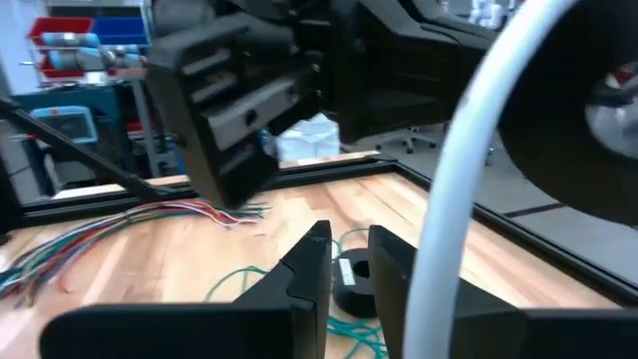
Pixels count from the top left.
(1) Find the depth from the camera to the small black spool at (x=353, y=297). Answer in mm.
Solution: 310 millimeters
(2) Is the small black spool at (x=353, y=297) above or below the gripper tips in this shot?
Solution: below
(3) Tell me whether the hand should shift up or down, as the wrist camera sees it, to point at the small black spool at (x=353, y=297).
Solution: down
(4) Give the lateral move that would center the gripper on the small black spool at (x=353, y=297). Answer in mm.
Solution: 20 millimeters right
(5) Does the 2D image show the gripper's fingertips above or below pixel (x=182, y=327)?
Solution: above
